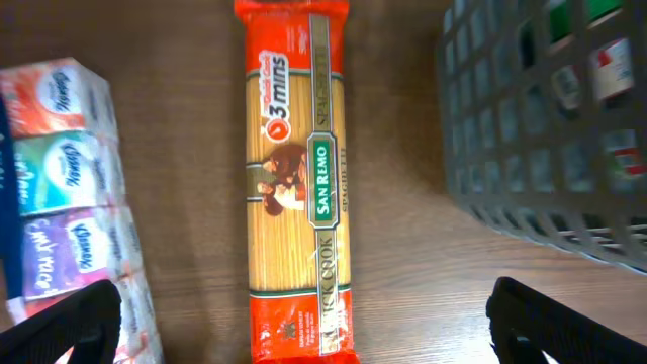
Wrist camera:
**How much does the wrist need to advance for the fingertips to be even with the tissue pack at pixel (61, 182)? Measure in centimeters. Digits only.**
12.8

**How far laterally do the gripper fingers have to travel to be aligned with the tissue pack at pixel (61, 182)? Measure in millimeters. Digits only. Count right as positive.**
-179

